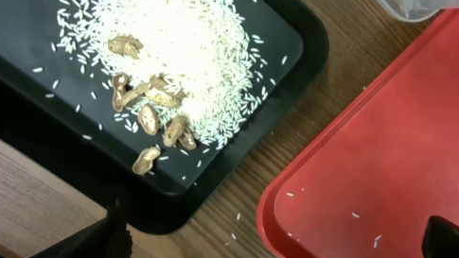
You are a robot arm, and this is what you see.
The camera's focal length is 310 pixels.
(1) Please tell me how far I should go up or down in the gripper frame to center on the black tray at (11, 38). (Unit: m)
Solution: up: 0.032
(2) What's the sideways correction so the jaws line up with the black tray at (11, 38), in m?
Solution: left: 0.185
